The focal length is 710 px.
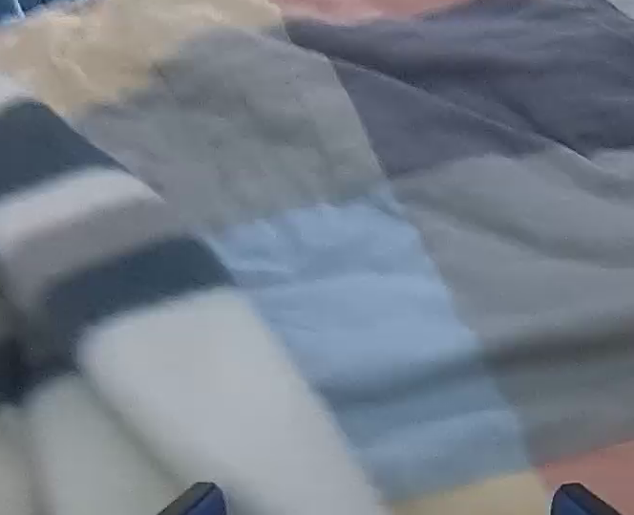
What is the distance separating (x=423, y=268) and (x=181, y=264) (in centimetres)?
8.6

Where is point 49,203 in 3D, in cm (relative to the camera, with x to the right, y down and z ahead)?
(-10.8, -2.4, 27.1)

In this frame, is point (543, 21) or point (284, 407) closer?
point (284, 407)

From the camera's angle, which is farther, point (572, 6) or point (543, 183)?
point (572, 6)

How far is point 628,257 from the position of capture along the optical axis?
0.237 meters

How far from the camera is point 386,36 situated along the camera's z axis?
365mm

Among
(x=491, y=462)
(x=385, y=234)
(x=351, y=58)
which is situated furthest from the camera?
(x=351, y=58)

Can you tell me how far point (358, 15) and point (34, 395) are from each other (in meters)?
0.273

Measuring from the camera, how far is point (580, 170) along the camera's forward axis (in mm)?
278

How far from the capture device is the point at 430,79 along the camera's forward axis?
0.335 metres

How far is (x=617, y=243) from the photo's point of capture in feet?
0.796

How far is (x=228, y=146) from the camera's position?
33.6 centimetres

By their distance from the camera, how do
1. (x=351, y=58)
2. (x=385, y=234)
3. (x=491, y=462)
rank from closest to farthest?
(x=491, y=462) < (x=385, y=234) < (x=351, y=58)

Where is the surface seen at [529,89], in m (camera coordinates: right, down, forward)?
(0.101, -0.083, 0.324)

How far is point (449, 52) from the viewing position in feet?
1.147

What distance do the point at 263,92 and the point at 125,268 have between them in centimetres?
14.8

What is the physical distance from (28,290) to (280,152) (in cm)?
13.3

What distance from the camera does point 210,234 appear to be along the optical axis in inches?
11.63

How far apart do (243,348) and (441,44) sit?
0.218 metres

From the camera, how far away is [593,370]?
0.209 m

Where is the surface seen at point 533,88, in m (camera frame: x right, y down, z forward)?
(0.103, -0.084, 0.325)

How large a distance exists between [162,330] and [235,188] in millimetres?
111

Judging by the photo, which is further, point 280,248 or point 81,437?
point 280,248
